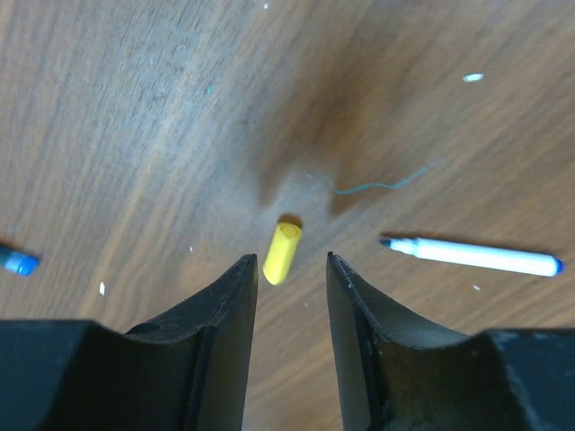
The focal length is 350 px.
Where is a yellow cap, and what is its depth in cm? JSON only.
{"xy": [288, 233], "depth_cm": 16.6}
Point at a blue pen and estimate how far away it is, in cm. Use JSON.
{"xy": [21, 264], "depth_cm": 18.6}
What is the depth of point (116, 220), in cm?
17.4
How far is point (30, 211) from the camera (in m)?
0.173
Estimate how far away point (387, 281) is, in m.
0.187
